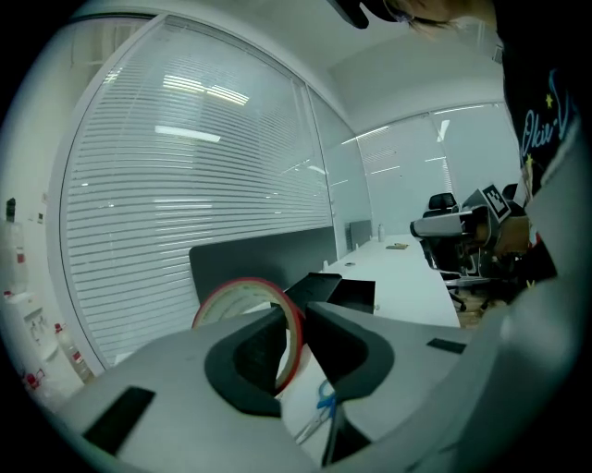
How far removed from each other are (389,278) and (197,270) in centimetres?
69.9

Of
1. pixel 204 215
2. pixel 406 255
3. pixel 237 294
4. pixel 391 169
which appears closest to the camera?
pixel 237 294

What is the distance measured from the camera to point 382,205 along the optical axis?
172.3 cm

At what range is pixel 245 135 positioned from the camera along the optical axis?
1.637 feet

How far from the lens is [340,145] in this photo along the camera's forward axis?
123.6 cm

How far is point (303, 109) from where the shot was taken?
857 mm

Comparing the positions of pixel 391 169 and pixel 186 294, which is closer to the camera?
pixel 186 294

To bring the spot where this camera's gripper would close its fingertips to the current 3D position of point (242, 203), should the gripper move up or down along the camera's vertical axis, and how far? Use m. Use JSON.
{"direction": "up", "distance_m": 0.163}

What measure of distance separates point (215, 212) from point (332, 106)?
176.8 cm

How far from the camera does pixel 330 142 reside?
1.07m

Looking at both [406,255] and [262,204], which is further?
[406,255]

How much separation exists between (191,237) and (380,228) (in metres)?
1.59

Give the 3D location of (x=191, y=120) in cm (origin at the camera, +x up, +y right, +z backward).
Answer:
(39.1, -35.5, -33.2)

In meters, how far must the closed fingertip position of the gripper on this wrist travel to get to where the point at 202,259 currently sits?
0.34

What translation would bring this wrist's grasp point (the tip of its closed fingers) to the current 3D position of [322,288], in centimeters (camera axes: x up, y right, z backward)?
(-11.7, 7.8, -30.3)

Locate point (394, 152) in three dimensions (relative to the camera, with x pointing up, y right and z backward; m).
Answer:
(1.106, 1.357, -1.499)

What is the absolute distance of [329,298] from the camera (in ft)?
1.16

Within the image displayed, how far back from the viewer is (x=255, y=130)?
538mm

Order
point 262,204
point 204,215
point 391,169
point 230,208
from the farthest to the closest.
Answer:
1. point 391,169
2. point 262,204
3. point 230,208
4. point 204,215

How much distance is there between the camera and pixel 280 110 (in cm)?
67.2

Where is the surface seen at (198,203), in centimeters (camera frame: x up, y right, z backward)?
(9.1, -28.8, -36.6)

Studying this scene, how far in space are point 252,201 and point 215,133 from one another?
29.6cm

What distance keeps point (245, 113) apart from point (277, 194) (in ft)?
1.37

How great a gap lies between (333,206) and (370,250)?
0.49 meters

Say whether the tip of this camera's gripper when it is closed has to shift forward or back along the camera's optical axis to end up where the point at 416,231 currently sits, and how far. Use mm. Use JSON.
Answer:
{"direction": "forward", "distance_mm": 62}

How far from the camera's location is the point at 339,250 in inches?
38.43

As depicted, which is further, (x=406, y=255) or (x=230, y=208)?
(x=406, y=255)
